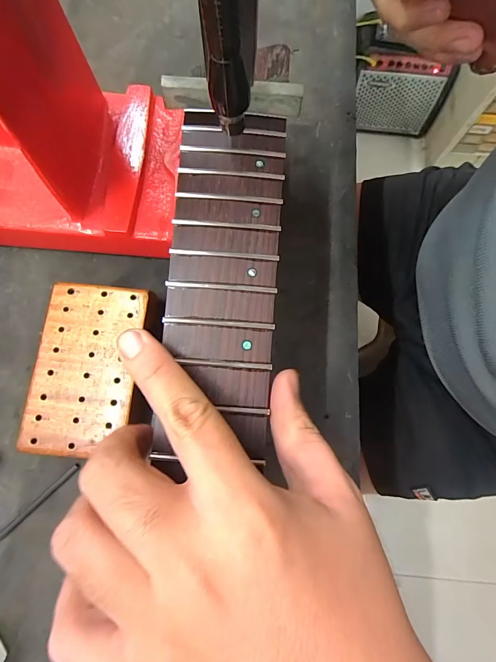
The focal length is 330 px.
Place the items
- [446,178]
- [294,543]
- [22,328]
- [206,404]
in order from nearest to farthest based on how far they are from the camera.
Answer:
1. [294,543]
2. [206,404]
3. [22,328]
4. [446,178]

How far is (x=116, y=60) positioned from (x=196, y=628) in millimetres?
427

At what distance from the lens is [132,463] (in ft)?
0.423

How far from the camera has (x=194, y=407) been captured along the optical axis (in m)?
0.137

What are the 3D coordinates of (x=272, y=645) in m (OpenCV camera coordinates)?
(0.008, 0.099, 0.104)

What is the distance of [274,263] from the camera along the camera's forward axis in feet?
0.600

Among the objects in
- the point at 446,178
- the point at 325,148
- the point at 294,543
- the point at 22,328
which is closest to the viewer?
the point at 294,543

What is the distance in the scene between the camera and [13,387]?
0.252 metres

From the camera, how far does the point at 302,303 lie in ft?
0.886

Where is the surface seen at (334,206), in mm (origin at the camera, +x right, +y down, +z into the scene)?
(77, -111, 292)

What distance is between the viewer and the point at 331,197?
0.294 meters

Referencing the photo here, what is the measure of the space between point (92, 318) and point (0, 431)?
11.0cm

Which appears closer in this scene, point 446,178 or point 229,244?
point 229,244

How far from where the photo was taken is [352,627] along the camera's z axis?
0.370 feet

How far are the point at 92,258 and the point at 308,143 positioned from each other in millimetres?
223

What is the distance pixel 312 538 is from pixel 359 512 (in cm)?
3.2

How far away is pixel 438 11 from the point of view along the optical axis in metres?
0.206

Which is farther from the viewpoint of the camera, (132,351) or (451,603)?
(451,603)

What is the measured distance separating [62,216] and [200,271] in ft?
0.440

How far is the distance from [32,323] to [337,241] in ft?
0.861

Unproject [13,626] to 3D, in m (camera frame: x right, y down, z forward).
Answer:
(-0.156, 0.197, 0.219)

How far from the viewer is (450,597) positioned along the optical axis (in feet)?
2.923
